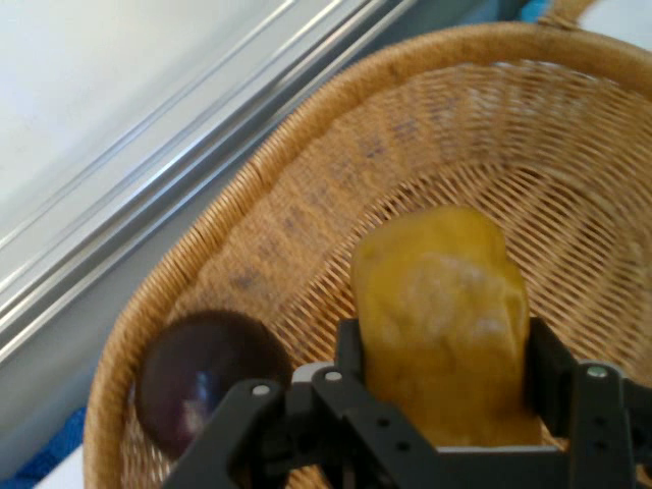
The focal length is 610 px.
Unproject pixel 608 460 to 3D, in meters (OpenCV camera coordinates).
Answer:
(0.045, 0.035, 0.099)

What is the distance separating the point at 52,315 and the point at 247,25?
276 millimetres

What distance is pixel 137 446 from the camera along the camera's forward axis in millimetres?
310

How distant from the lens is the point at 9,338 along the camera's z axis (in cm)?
46.2

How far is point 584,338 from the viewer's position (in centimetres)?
32.9

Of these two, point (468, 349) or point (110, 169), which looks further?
point (110, 169)

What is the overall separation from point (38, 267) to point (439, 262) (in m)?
0.376

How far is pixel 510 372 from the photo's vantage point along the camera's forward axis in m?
0.158

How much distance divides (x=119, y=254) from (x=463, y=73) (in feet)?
0.979

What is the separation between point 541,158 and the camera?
364 mm

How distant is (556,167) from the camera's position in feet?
1.180

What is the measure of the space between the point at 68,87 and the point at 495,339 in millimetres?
409

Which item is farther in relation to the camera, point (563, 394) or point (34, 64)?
point (34, 64)

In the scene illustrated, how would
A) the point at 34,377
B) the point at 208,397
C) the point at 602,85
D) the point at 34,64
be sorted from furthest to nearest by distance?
1. the point at 34,377
2. the point at 34,64
3. the point at 602,85
4. the point at 208,397

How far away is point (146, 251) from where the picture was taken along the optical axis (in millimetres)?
516

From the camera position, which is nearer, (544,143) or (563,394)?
(563,394)

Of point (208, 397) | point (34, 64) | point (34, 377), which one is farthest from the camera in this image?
point (34, 377)

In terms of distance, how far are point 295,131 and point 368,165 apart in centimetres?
6.1

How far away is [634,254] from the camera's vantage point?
0.336m

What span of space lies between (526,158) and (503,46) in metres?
0.069

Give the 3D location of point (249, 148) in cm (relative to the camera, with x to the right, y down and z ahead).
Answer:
(-6.5, -8.0, 51.6)

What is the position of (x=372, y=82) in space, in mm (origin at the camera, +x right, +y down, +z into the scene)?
(25, -90, 342)

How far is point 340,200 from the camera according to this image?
37.9 centimetres
